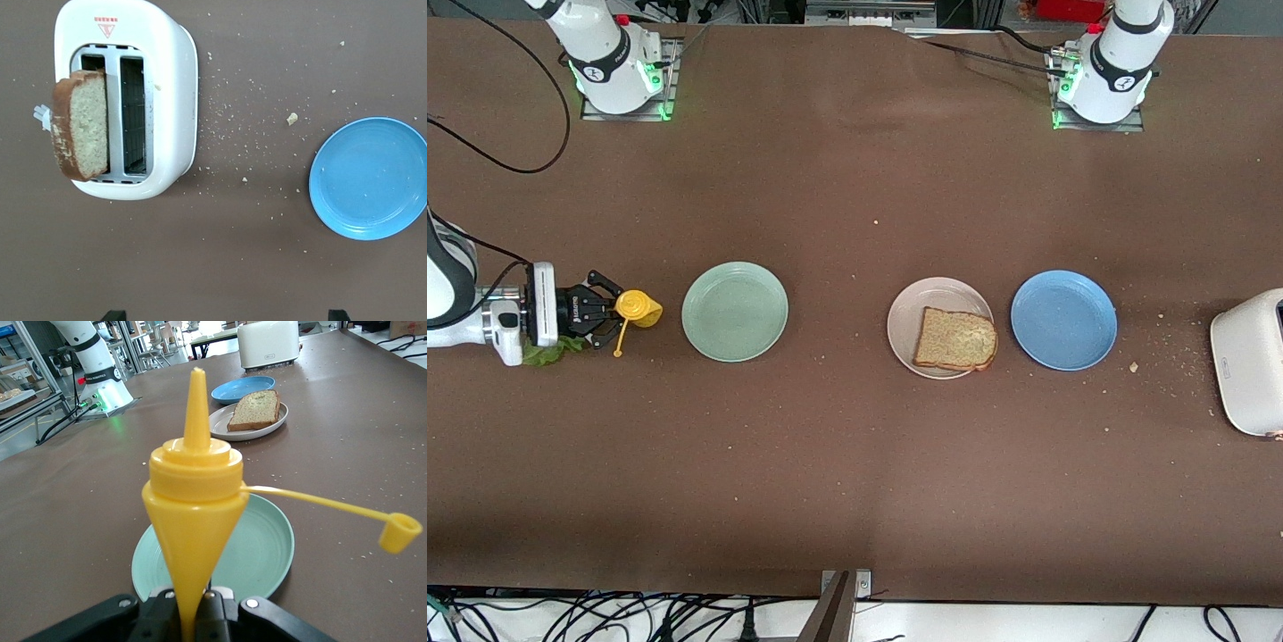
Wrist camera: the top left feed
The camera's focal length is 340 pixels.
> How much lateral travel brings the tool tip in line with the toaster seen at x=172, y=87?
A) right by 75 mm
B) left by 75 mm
B)
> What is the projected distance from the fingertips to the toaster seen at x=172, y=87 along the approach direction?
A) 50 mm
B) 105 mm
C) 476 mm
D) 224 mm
D)
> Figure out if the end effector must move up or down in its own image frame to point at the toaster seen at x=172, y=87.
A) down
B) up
B)
